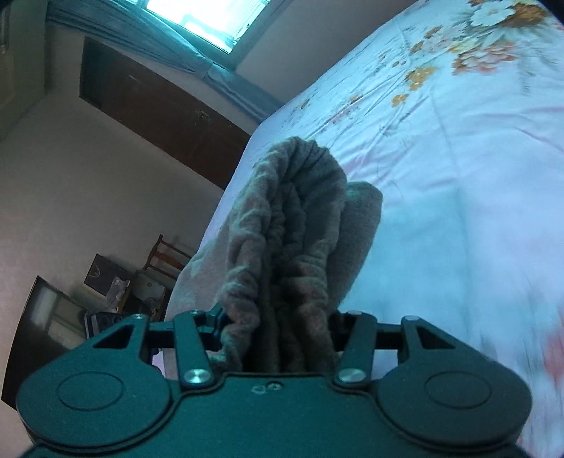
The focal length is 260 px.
The gathered elastic waistband at <292, 226> sits 0.12 m from the camera.
In this image, the depth of the dark cabinet at <158, 113> is roughly 1.92 m.
The picture puts the chair at <165, 257> at a depth of 2.15 m.
The actual distance between the dark cabinet at <158, 113> and the chair at <165, 257> is close to 1.28 m.
In camera coordinates, the spot at pixel <328, 24> has a depth of 1.04 m.
The distance separating the spot at pixel <384, 361> and the gathered elastic waistband at <292, 226> is roughly 0.13 m.
